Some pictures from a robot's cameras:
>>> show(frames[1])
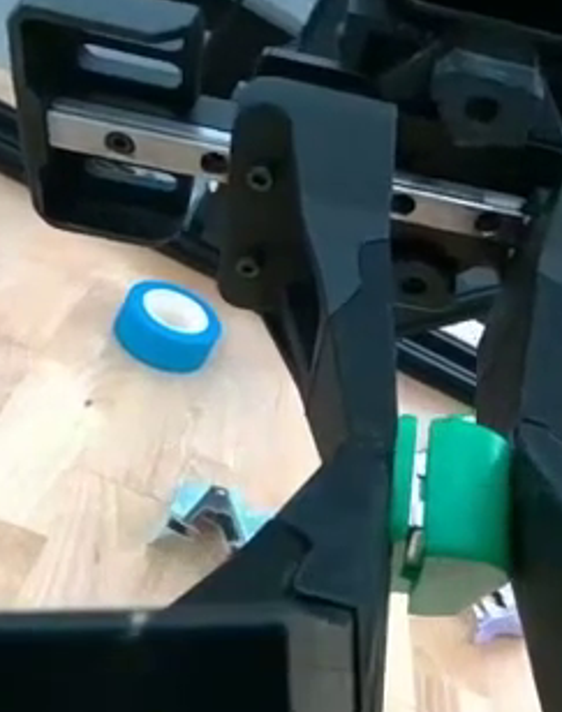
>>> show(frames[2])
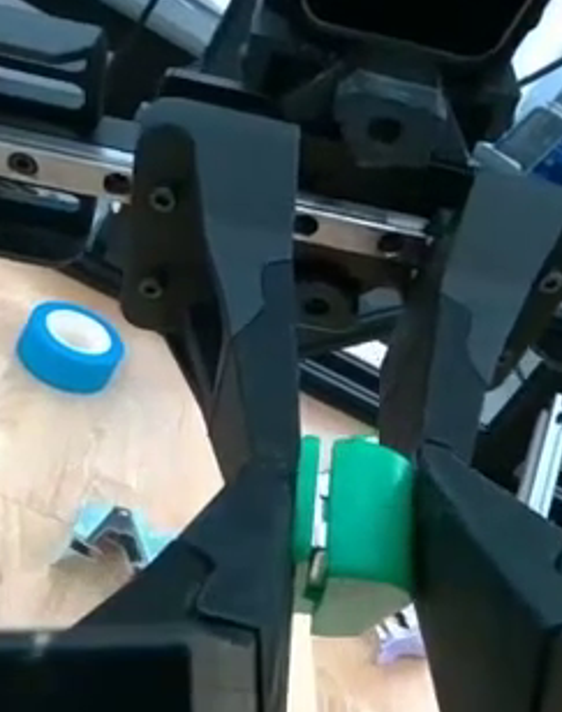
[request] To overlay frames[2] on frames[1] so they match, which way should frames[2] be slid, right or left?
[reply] right
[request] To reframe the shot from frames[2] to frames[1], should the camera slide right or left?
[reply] left
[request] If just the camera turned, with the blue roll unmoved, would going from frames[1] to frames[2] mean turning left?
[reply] no
